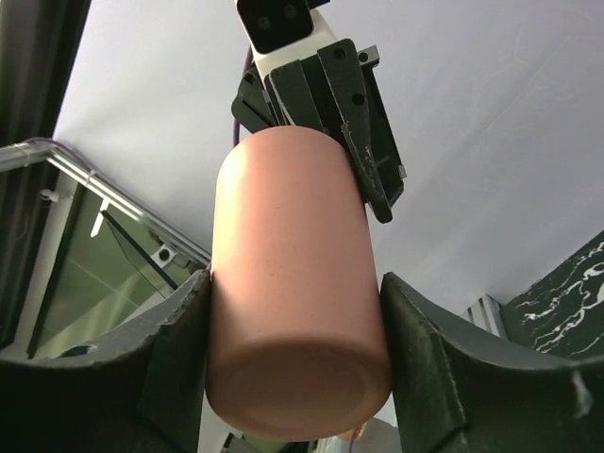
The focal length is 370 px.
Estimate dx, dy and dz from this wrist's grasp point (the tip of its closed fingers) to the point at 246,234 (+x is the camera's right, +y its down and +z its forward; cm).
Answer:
(-1.9, -1.8, -2.0)

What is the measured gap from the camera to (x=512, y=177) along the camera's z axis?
0.61m

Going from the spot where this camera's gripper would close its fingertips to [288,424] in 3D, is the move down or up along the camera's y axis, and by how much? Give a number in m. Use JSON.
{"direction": "down", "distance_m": 0.044}

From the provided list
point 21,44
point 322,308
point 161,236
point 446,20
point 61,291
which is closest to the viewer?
point 322,308

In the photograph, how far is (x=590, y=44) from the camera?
0.51 meters

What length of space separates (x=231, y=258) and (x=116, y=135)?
77.3 cm

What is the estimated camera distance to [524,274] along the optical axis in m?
0.67

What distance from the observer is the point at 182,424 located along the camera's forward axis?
94 mm

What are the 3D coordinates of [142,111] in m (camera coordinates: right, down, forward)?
(-0.324, -0.236, 0.731)

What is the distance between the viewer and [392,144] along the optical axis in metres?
0.24

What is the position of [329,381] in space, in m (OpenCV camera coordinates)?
(0.007, 0.045, 0.109)

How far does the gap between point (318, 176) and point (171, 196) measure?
0.71 metres

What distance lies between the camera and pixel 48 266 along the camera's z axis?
3130 millimetres

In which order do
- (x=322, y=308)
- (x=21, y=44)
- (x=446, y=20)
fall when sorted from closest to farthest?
(x=322, y=308) → (x=446, y=20) → (x=21, y=44)

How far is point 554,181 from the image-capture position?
1.952ft

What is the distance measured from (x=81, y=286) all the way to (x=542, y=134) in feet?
11.93

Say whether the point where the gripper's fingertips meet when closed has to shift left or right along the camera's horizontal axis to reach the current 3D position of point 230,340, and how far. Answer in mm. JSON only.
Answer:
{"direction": "left", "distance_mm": 19}

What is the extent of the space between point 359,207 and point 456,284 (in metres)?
0.63

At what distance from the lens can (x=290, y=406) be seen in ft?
0.38

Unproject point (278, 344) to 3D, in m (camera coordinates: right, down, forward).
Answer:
(-0.007, 0.030, 0.098)

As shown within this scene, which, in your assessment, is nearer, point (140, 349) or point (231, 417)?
point (140, 349)

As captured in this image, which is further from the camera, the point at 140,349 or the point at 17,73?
the point at 17,73

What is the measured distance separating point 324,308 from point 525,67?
0.60 m

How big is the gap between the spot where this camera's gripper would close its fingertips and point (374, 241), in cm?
59.3

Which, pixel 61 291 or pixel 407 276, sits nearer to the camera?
pixel 407 276

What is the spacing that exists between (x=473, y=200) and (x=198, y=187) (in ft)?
1.75

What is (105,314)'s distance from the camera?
333.1 cm
